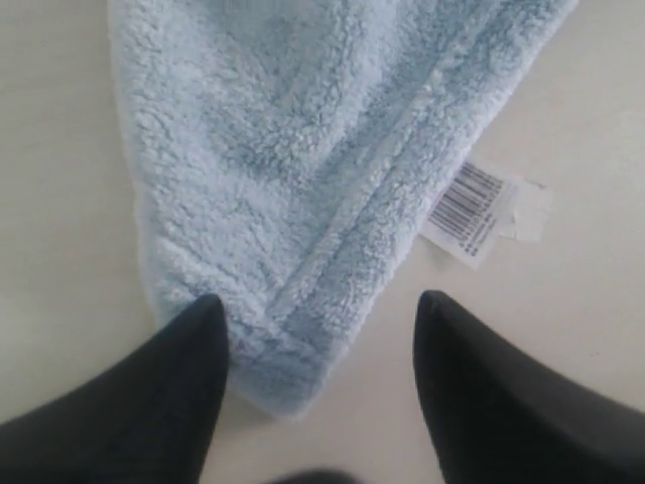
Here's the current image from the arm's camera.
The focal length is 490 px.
My camera shows the towel located at (296, 131); should I move up or down in this frame to point straight at it?
=> up
Along the approach direction, how far is the towel located at (296, 131) past the fingertips? Give it in cm.
=> 2.9
Determine the left-right offset of the towel located at (296, 131) from the fingertips. Give it in cm. Use signs: + is right.
=> -0.8
How far left or right should I steer the arm to line up with the small white label located at (465, 222)? Give it in cm. Positive means right.
=> 4.2
how much further does the gripper need to advance to be level with the small white label located at (465, 222)
Give it in cm.
=> 3.9
